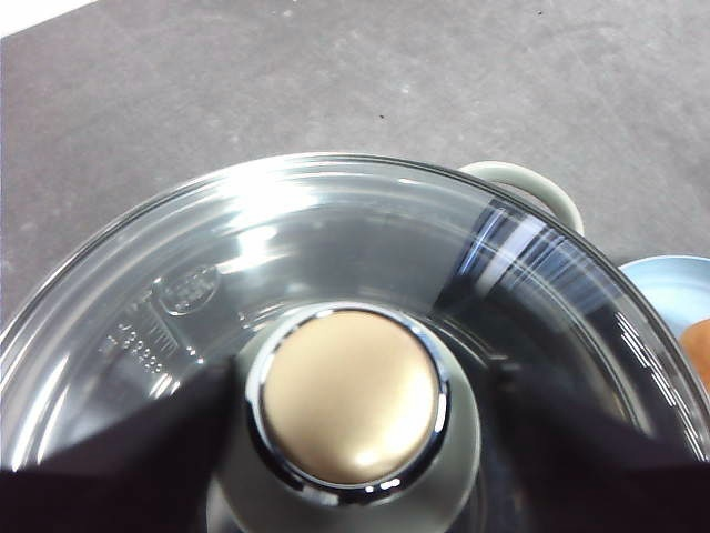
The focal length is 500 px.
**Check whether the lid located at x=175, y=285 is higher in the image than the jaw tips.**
Yes.

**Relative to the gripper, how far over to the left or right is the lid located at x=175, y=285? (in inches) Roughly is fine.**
Left: 3 inches.

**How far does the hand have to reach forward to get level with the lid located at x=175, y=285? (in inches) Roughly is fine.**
~3 inches.

